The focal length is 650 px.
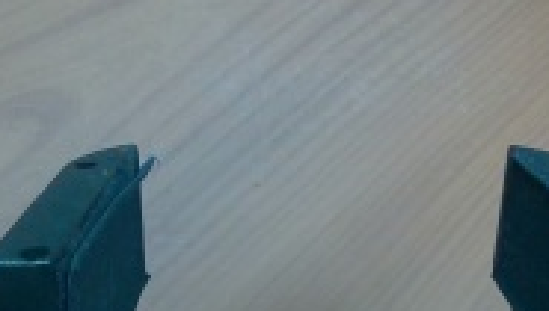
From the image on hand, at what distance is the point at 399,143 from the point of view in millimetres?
174

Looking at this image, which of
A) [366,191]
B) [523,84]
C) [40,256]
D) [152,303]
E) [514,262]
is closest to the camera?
[40,256]

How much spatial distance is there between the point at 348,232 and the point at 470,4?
0.087 metres

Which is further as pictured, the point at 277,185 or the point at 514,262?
the point at 277,185

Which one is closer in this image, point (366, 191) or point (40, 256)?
point (40, 256)

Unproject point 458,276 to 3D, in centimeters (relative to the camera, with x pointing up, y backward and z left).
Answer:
(-3.0, -15.8, -4.5)

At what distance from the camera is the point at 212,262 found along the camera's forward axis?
0.152 meters

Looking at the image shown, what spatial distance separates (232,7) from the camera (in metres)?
0.188

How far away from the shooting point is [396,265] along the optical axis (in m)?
0.158

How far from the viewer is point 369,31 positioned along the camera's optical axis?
0.623 feet

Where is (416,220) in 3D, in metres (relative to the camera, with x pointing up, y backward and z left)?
(-0.017, -0.164, -0.036)

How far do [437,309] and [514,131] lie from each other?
0.190 feet

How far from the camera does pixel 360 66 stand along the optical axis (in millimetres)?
183

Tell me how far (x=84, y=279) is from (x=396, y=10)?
14.6 cm

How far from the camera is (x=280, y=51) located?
182 millimetres

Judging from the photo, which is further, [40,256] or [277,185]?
[277,185]

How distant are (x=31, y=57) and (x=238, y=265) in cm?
7.9

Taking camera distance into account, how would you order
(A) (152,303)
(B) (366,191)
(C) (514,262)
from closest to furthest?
(C) (514,262) < (A) (152,303) < (B) (366,191)

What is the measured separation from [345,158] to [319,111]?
15 mm

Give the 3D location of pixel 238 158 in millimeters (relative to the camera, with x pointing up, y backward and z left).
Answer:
(-1, -166, 9)

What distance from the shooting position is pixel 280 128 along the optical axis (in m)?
0.171

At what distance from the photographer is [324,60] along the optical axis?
0.183m

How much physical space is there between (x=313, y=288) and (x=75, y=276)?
89mm
